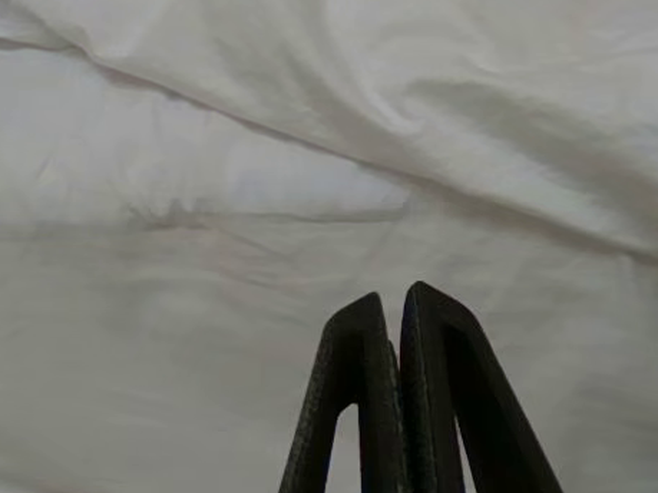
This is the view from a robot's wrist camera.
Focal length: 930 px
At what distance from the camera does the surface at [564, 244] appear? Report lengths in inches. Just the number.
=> 20.0
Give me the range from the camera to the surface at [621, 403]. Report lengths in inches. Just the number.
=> 21.3
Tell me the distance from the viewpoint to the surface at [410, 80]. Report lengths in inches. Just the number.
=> 19.4
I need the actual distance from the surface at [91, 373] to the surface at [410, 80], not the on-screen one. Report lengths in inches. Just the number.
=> 9.6
